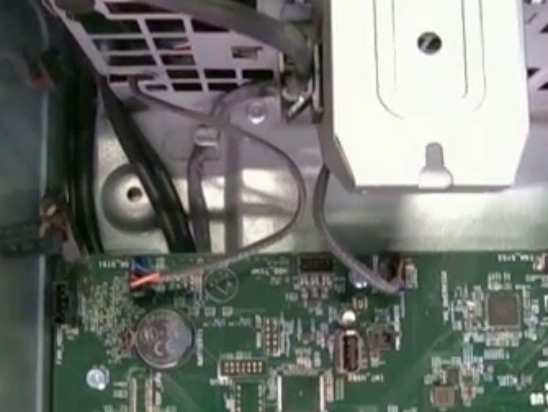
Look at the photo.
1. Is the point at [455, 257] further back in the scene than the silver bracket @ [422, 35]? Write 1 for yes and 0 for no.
1
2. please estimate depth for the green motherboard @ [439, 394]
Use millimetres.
226 mm
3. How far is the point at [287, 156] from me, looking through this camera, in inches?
10.1 in
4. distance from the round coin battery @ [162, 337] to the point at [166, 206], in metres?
0.052 m
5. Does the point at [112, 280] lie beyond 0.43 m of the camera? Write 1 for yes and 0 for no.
0
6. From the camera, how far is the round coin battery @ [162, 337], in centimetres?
22.4 cm
